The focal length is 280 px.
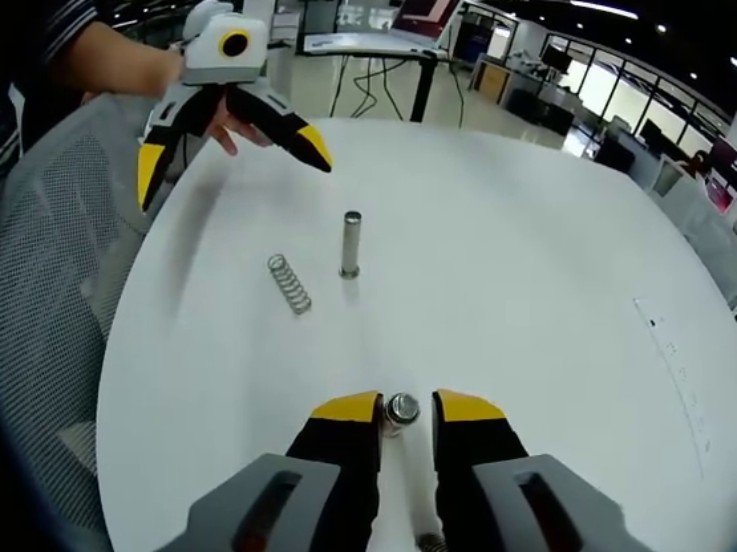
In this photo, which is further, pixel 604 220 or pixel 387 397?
pixel 604 220

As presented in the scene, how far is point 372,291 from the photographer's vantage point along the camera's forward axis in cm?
21.7

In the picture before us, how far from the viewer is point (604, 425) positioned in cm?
14.3

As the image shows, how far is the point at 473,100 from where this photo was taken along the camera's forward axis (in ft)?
12.03

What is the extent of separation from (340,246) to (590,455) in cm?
27.5

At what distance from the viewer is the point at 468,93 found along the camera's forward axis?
3800 millimetres

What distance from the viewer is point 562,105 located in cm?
341.2

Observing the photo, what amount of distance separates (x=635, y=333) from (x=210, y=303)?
1.388ft

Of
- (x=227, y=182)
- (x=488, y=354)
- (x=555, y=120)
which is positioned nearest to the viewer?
(x=488, y=354)

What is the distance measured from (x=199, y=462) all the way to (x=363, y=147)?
0.41 metres

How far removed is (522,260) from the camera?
25.8 centimetres

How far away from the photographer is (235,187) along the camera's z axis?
0.29 metres

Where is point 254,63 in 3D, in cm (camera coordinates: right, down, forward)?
(-10.8, -18.7, 18.2)

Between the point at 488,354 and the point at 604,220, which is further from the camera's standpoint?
the point at 604,220

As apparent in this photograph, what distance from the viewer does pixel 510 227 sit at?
293 millimetres

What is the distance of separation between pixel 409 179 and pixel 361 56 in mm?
297

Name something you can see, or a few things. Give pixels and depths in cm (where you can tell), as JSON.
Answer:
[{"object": "spring-covered pin", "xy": [400, 410], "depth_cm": 11.8}, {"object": "grey mesh chair", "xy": [41, 291]}]

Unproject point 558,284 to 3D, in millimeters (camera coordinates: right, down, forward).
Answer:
(193, 9, 241)
